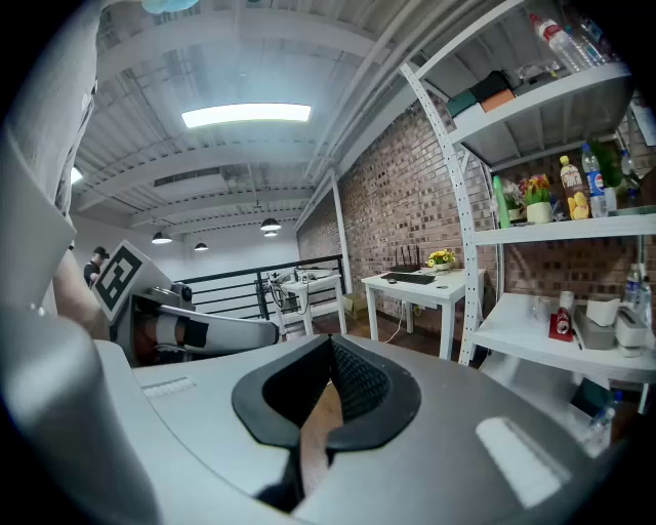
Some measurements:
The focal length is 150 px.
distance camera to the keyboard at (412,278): 0.97 m
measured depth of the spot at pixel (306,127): 1.92 m
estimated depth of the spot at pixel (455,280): 0.78 m
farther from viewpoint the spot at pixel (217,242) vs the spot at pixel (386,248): the spot at pixel (217,242)
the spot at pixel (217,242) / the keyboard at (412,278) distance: 5.79 m
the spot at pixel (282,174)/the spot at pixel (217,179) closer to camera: the spot at pixel (217,179)
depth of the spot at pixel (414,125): 1.09 m
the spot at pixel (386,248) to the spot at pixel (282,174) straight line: 2.84 m
